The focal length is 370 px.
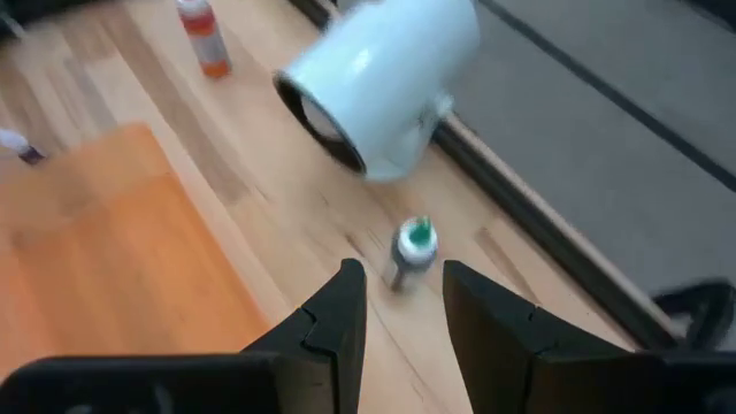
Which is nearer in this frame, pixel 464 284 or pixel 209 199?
pixel 464 284

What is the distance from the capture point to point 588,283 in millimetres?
347

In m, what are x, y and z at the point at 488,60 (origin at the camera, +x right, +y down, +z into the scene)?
(0.553, -0.695, 1.731)

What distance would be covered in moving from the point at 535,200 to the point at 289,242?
0.246 m

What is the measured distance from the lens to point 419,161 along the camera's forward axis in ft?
1.309

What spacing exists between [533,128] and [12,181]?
163.6 centimetres

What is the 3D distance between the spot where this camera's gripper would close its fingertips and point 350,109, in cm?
17.4

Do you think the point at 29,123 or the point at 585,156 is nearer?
the point at 29,123

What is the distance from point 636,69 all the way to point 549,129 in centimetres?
63.6

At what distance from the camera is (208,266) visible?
337mm

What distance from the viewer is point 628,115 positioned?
163.4 centimetres

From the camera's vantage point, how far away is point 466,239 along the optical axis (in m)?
0.365

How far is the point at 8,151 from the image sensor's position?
0.381m

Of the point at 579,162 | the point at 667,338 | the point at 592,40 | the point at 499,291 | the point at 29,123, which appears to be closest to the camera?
the point at 499,291

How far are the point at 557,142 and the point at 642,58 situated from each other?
0.752 metres

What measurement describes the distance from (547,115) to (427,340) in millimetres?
1565

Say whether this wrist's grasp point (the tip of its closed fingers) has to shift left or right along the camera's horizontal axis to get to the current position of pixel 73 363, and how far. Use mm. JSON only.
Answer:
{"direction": "left", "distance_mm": 39}

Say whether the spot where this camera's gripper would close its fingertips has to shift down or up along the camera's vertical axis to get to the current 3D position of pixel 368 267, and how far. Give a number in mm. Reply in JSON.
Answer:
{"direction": "down", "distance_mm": 35}

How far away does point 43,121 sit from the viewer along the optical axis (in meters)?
0.400

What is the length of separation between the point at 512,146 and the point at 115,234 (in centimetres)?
145.8

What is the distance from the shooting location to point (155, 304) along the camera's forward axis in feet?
1.049

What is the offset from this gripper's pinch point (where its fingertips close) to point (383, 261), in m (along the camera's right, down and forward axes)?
(0.003, 0.030, 0.241)

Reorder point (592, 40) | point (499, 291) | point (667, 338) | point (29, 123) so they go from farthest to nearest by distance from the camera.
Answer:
point (592, 40) → point (29, 123) → point (667, 338) → point (499, 291)

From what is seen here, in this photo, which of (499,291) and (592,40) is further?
(592,40)

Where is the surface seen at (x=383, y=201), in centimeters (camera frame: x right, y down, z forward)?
(1.4, -0.8, 37.7)

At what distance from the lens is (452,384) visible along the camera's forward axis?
30.7 cm

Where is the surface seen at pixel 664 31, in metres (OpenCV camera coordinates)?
(1.501, -0.907, 1.883)
